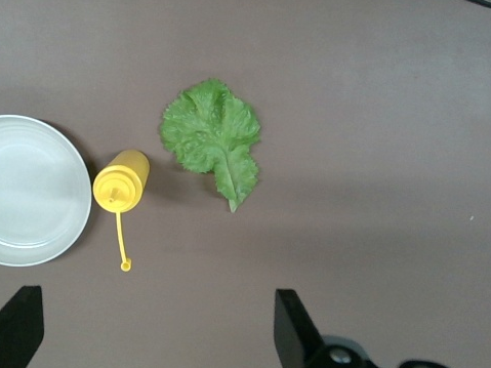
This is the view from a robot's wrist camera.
For the fingertips to meet the lettuce at (211, 137), what sideways, vertical and forward/back shift is required in mm? Answer: Head 44 mm right, 40 mm up and 344 mm forward.
